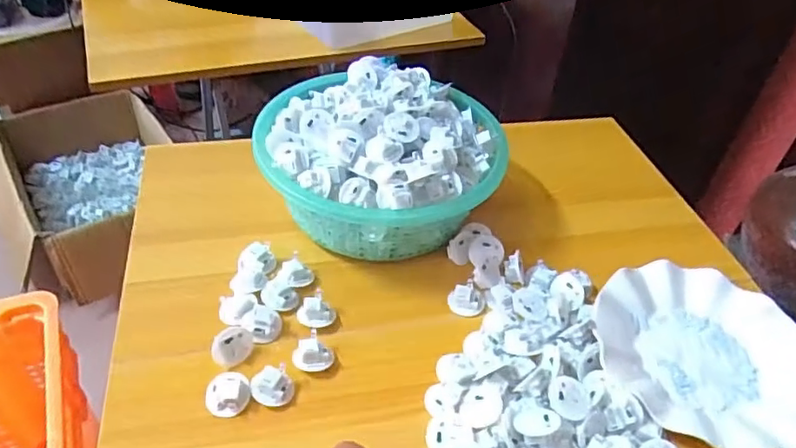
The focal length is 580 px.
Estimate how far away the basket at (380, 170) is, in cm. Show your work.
Edge pixels: (252, 154), (509, 154)
True size ≈ 25.1 cm
Apparent size = 509 - 252 = 257 px
Distance from the camera = focal length · true size / apparent size = 580 · 25.1 / 257 = 56.6 cm
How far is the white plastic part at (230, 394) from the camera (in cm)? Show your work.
Edge pixels: (227, 371), (227, 418)
True size ≈ 3.5 cm
Apparent size = 418 - 371 = 47 px
Distance from the camera = focal length · true size / apparent size = 580 · 3.5 / 47 = 43.2 cm
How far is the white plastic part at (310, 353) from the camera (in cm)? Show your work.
Edge pixels: (299, 340), (324, 371)
True size ≈ 3.2 cm
Apparent size = √((324 - 299)² + (371 - 340)²) = 40 px
Distance from the camera = focal length · true size / apparent size = 580 · 3.2 / 40 = 46.4 cm
